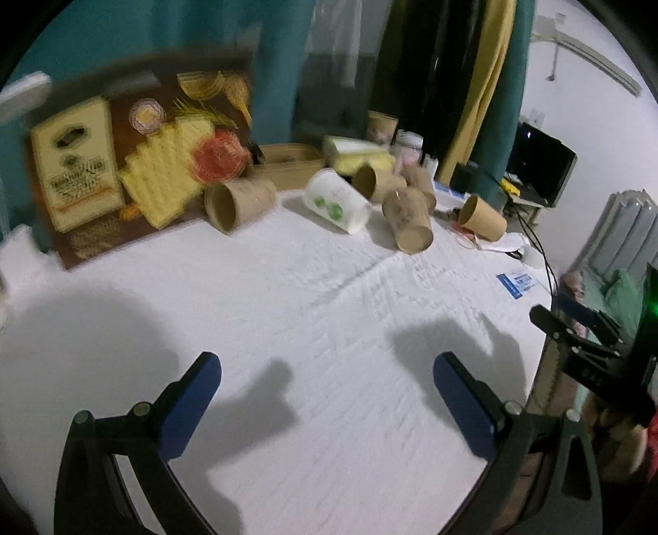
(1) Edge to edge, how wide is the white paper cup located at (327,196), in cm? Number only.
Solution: 6.0
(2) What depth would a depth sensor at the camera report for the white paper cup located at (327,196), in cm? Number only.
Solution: 33.9
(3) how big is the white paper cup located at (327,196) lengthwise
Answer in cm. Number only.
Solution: 10.1
